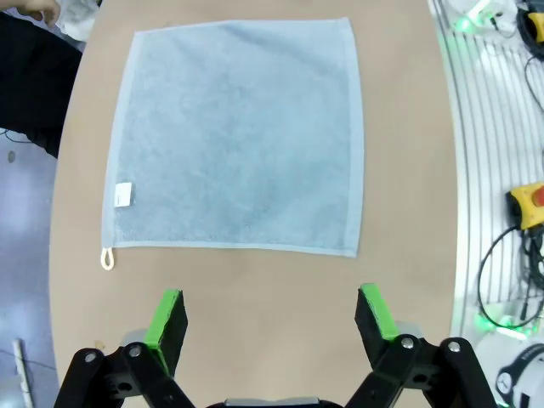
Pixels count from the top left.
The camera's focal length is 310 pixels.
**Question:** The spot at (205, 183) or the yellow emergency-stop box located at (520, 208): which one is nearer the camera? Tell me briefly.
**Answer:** The spot at (205, 183) is in front.

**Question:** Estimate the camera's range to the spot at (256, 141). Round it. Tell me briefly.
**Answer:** Its depth is about 39 centimetres.

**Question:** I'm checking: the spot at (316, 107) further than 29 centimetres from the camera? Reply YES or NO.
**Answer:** YES.

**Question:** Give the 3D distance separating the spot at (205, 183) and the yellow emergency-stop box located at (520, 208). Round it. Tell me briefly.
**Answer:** Around 57 centimetres, point to point.

